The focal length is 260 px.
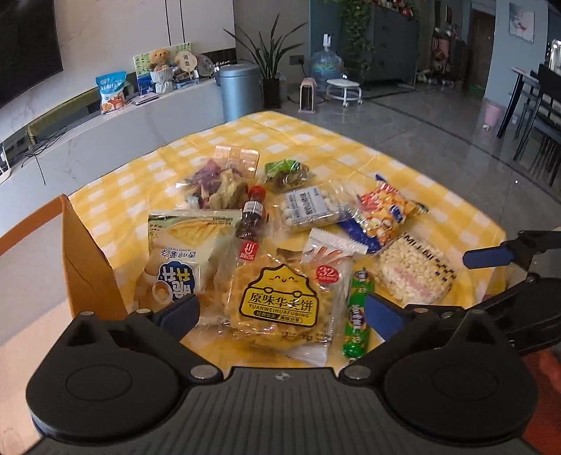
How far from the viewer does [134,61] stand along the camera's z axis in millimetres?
1120

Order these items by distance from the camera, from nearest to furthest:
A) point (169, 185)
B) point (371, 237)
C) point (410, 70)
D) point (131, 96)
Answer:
point (371, 237), point (169, 185), point (131, 96), point (410, 70)

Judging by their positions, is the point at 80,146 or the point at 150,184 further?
the point at 80,146

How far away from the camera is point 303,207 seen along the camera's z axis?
29.7 cm

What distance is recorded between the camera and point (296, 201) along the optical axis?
12.07 inches

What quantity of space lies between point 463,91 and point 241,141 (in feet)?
15.407

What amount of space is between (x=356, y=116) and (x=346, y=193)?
5.202 feet

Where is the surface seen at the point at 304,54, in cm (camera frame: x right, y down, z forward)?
(20.1, -158.9, 190.4)

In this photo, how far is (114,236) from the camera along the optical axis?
0.292 meters

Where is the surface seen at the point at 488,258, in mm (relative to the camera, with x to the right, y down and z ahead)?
(207, 23, 203)

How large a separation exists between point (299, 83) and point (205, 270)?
2277 millimetres

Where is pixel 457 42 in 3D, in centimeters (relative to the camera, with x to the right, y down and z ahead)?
(312.3, -343.7, 291.5)

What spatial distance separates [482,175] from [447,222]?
1301 mm

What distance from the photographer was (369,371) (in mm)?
61

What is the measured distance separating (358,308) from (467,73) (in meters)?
5.788

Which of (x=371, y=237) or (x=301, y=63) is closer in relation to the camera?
(x=371, y=237)

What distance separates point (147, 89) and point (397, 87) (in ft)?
8.789

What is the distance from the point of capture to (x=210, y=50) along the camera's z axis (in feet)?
4.603

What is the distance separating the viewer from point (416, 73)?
9.114 feet

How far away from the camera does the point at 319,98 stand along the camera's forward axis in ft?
6.383

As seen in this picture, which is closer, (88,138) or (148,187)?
(148,187)

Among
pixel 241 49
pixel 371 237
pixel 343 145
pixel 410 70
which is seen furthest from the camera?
pixel 410 70

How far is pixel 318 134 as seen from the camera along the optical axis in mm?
470
